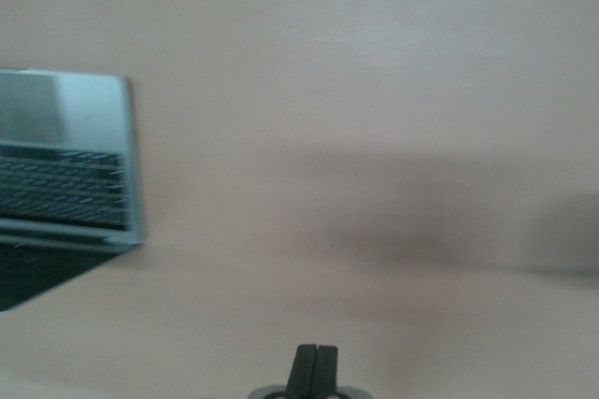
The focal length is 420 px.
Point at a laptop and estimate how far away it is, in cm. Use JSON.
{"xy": [70, 197], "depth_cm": 53.6}
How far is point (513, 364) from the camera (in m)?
0.552
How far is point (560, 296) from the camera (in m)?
0.514
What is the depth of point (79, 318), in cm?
60.8
